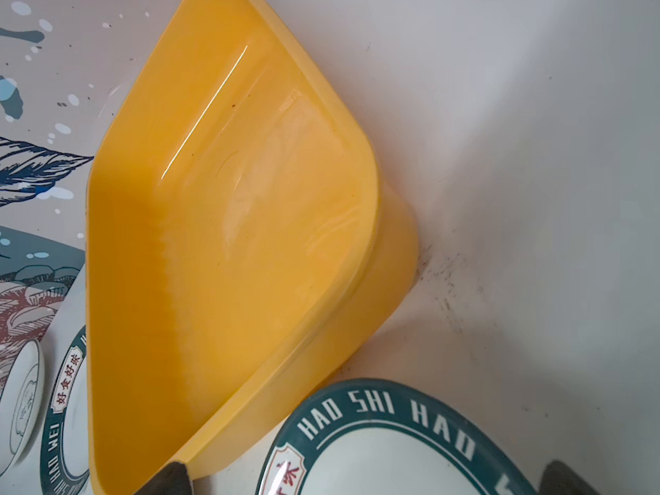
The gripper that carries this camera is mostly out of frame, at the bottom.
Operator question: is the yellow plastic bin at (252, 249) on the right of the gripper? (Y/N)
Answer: N
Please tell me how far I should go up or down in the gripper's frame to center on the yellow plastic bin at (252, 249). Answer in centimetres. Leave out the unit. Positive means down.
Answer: 2.4
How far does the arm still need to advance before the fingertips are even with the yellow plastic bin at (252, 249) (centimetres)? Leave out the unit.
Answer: 20.6
